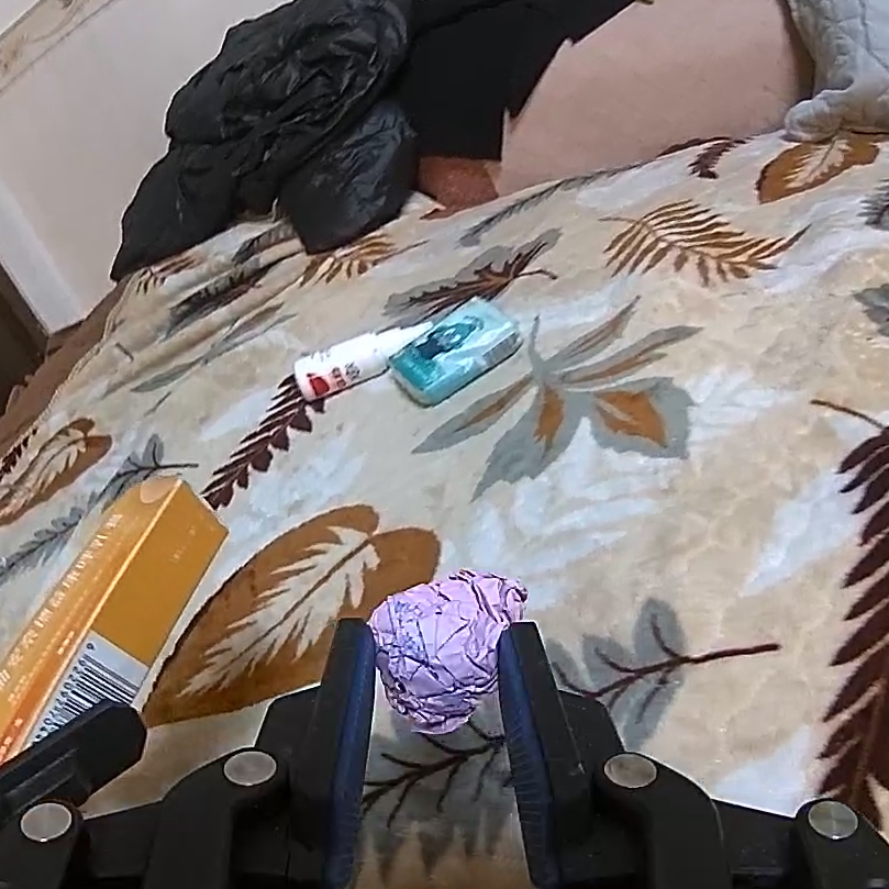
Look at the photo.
If a printed copy of the photo were rotated by 180 degrees once, where would the orange box at (97, 635) be, right or left?

right

If the robot shifts sideways to the camera's left, does it go away from or toward the orange box at (97, 635)?

toward

